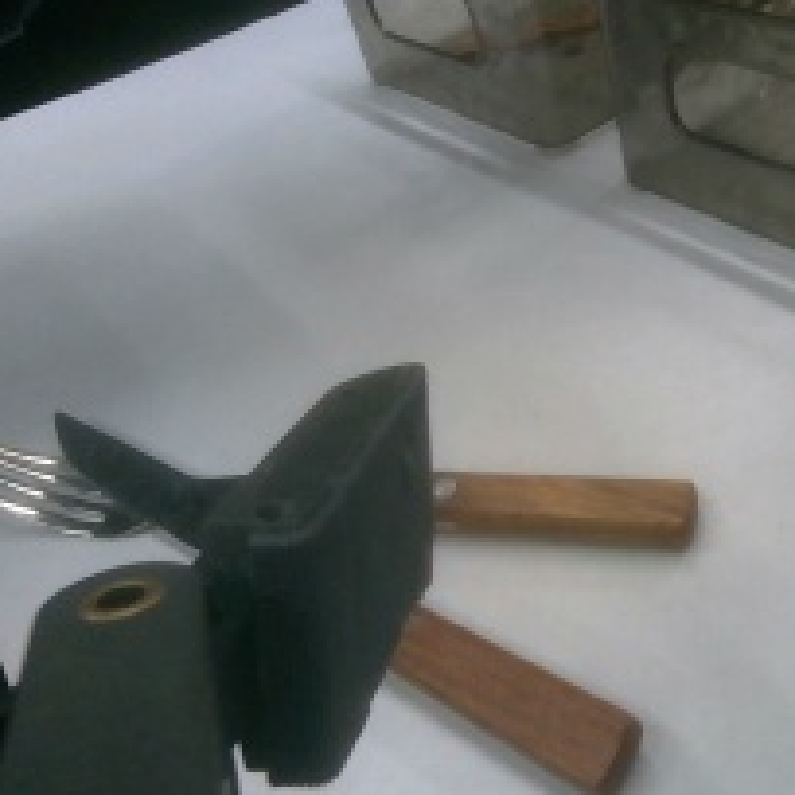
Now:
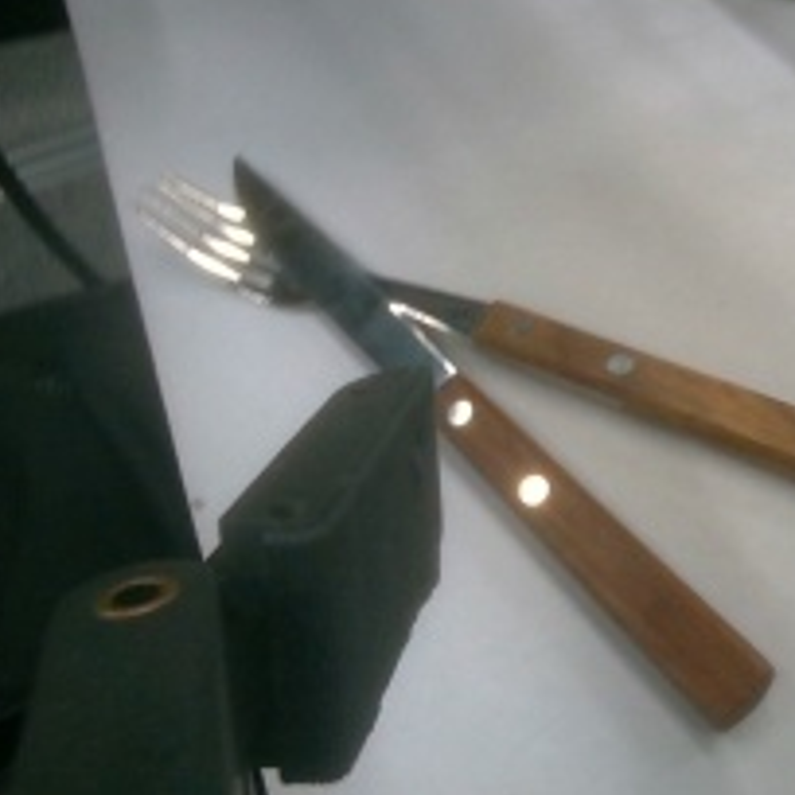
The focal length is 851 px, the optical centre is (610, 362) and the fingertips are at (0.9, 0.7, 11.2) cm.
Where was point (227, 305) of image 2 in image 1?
[59, 547]
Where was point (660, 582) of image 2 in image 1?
[515, 673]
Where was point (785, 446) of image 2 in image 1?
[611, 515]
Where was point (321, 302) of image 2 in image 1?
[154, 519]
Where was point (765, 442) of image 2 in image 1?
[592, 517]
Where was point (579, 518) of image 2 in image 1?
[425, 635]
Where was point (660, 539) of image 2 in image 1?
[515, 639]
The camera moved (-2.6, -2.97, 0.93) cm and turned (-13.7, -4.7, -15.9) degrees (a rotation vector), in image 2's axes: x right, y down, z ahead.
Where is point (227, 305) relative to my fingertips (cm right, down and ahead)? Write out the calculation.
In image 1: (59, 547)
Lens distortion: small
Without the rotation = (59, 547) rotated by (13.7, 4.7, 15.9) degrees = (153, 199)
Disparity in y = 199 − 305 = -106 px
Pixels from centre = 199 − 362 = -163 px
Depth = (focal length × move down − pixels from centre × move ahead) ÷ disparity = (851 × (-2.97) − (-163) × 0.93) ÷ (-106) = (-2527.47 − (-151.59)) ÷ (-106) = -2375.88 ÷ (-106) = 22.4 cm
Right of the camera = (x − centre x) × depth ÷ focal length = (227 − 610) × 22.4 ÷ 851 = -10.1 cm
Down from the camera = (y − centre y) × depth ÷ focal length = (305 − 362) × 22.4 ÷ 851 = -1.5 cm
Offset = (right, down, depth) − fingertips = (-10.1, -1.5, 22.4) − (0.9, 0.7, 11.2) = (-11.0, -2.2, 11.2) cm
Between the fingers? no
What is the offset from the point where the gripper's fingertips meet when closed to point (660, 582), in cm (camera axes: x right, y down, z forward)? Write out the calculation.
In image 1: (515, 673)
Lens distortion: small
Without the rotation = (515, 673) rotated by (13.7, 4.7, 15.9) degrees = (538, 432)
Disparity in y = 432 − 582 = -150 px
Pixels from centre = 432 − 362 = 70 px
Depth = (focal length × move down − pixels from centre × move ahead) ÷ disparity = (851 × (-2.97) − 70 × 0.93) ÷ (-150) = (-2527.47 − 65.1) ÷ (-150) = -2592.57 ÷ (-150) = 17.3 cm
Right of the camera = (x − centre x) × depth ÷ focal length = (660 − 610) × 17.3 ÷ 851 = 1.0 cm
Down from the camera = (y − centre y) × depth ÷ focal length = (582 − 362) × 17.3 ÷ 851 = 4.5 cm
Offset = (right, down, depth) − fingertips = (1.0, 4.5, 17.3) − (0.9, 0.7, 11.2) = (0.1, 3.8, 6.1) cm
Between the fingers? no
